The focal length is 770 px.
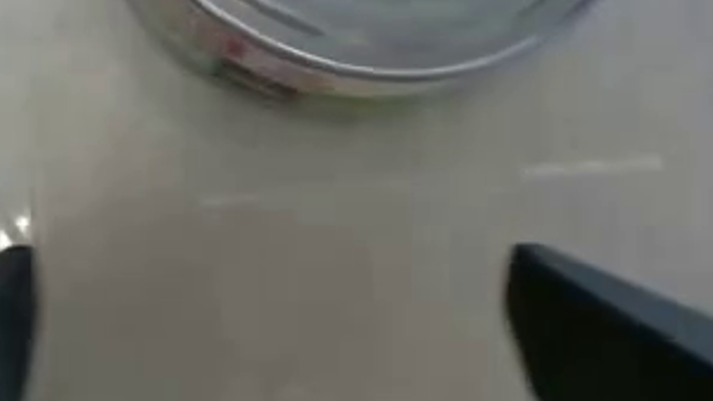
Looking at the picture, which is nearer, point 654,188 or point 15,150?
point 15,150

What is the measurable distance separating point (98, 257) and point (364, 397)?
5.3 cm

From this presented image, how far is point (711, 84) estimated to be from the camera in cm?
16.9

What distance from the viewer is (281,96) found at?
141 millimetres

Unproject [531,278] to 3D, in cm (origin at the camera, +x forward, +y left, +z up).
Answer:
(10.8, -2.2, -1.0)

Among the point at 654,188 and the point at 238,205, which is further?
the point at 654,188

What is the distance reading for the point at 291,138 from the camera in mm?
142

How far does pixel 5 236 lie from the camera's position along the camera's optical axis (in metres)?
0.125

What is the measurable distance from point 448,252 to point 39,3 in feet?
0.288

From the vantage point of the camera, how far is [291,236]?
140 millimetres

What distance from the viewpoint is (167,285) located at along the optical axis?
13.2 cm

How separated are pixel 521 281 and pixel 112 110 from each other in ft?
0.242

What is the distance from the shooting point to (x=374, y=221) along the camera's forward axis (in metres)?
0.145

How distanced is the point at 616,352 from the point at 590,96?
8.1 centimetres

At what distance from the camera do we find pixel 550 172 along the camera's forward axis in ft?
0.513

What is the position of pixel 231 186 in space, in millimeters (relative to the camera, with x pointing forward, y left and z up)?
(137, 23, 3)

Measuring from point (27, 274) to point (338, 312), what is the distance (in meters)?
0.063

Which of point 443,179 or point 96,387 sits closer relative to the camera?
point 96,387

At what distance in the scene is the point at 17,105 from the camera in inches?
5.01

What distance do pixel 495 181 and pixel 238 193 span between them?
0.049 meters

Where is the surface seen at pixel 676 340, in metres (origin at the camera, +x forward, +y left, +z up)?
(0.083, -0.031, -0.014)
